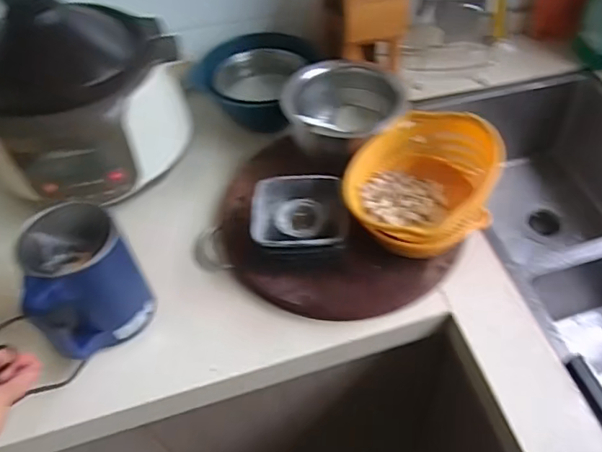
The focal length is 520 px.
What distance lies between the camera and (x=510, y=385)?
0.580m

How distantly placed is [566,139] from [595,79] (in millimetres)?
138

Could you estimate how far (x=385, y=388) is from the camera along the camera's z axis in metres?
1.279

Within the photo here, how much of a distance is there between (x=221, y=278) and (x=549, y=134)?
803 mm

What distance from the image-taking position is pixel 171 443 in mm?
855

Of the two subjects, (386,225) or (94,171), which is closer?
(386,225)

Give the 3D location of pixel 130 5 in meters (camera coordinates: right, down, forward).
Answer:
(-0.263, -0.347, 0.875)

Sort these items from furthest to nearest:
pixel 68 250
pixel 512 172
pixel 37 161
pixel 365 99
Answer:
pixel 512 172 > pixel 365 99 > pixel 37 161 > pixel 68 250

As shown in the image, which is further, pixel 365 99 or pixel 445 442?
pixel 445 442

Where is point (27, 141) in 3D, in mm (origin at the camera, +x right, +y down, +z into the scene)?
(-343, -106, 719)

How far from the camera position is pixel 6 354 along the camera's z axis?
468mm

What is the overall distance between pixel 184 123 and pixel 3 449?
49.3cm

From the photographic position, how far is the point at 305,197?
0.732 meters

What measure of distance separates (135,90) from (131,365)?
1.171ft

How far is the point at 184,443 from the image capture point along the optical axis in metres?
0.859

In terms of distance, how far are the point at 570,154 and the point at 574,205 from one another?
0.117 meters

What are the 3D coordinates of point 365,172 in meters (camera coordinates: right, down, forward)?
(0.088, -0.071, 0.681)

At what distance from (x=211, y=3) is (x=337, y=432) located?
0.997 meters

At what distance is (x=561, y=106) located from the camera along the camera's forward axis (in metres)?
1.047

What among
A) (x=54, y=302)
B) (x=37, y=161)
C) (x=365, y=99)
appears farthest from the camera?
(x=365, y=99)

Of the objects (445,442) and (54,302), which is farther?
(445,442)

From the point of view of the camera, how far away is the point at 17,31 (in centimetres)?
68.2

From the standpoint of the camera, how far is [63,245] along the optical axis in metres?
0.623
